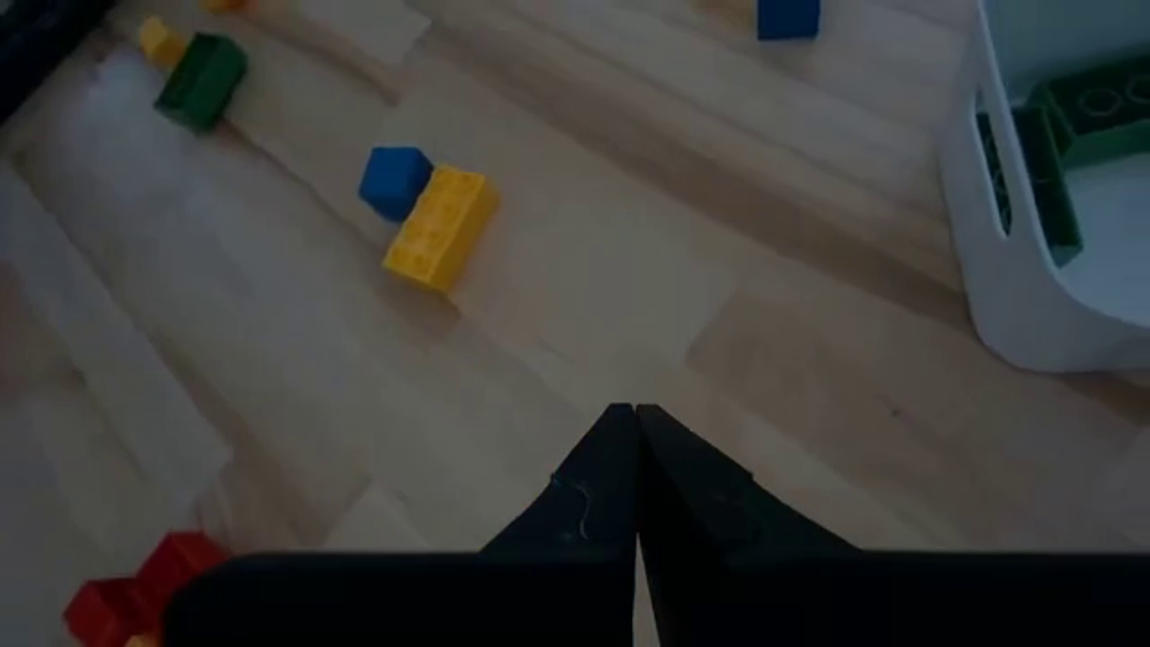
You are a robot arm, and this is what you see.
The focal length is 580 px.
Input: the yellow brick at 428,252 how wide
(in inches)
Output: roughly 1.4 inches
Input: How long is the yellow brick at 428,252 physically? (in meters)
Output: Estimated 0.064 meters.
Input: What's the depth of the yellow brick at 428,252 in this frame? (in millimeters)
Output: The camera is 297 millimeters from the yellow brick at 428,252.
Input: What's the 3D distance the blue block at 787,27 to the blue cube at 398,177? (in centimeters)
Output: I get 21.5 centimeters.
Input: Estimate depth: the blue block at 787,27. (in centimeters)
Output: Close to 29.5 centimeters.
